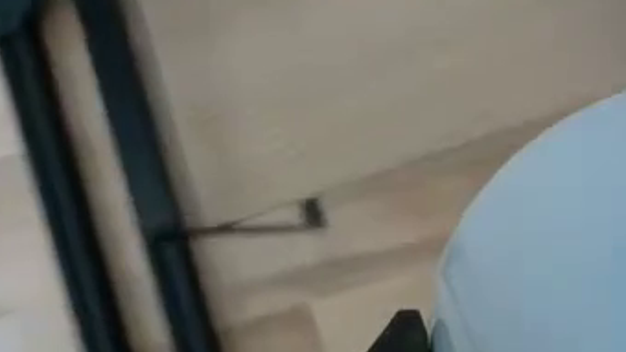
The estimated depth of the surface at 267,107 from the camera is 357 millimeters.
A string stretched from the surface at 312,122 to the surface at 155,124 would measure 96 millimeters.
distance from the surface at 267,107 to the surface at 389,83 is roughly 72 millimeters
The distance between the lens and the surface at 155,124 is 374 millimeters.
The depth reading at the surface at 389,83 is 341 millimeters.
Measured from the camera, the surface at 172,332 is 350 millimeters away.
